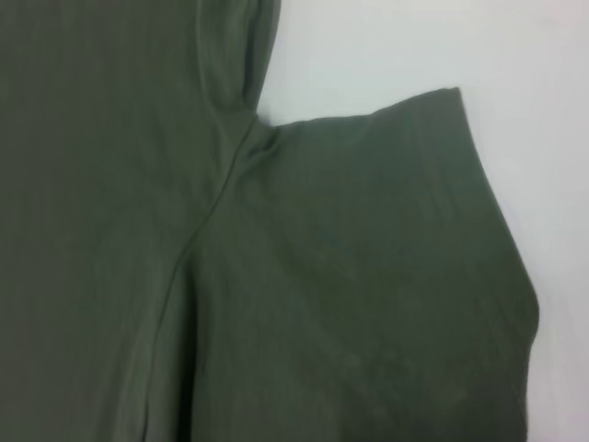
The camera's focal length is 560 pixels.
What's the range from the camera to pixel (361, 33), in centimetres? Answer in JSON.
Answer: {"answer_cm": 25.0}
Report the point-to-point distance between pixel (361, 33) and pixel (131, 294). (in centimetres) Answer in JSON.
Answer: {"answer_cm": 15.4}
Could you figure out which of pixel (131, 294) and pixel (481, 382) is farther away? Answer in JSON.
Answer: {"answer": "pixel (131, 294)"}
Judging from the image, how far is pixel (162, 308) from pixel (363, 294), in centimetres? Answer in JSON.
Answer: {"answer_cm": 8.7}
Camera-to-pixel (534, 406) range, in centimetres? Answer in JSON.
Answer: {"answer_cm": 18.9}
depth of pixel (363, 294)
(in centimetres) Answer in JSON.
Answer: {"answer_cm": 21.7}
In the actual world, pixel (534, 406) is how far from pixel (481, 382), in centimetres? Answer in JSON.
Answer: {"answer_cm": 1.8}
